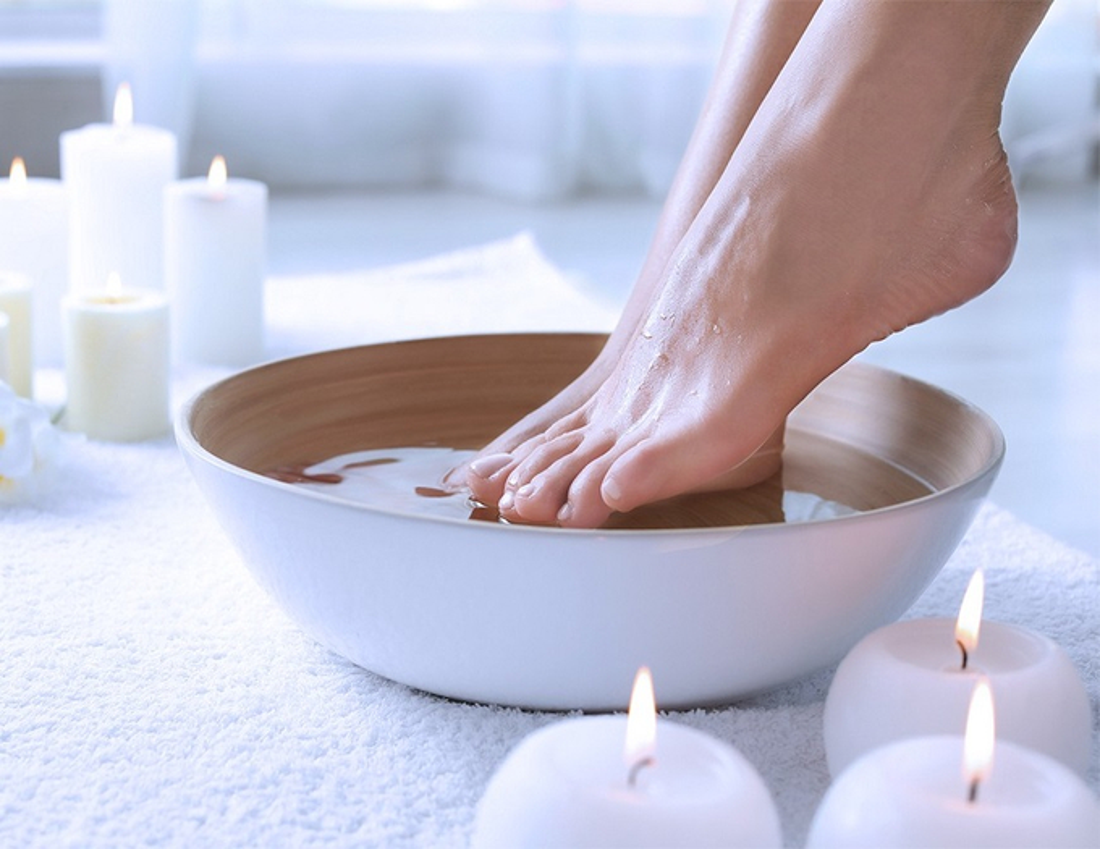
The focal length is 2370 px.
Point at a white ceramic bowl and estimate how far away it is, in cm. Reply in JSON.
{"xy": [578, 574], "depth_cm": 95.3}
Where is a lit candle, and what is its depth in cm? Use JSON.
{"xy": [956, 794], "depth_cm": 83.0}
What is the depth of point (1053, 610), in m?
1.195
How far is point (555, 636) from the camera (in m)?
0.970
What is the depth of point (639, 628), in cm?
96.7
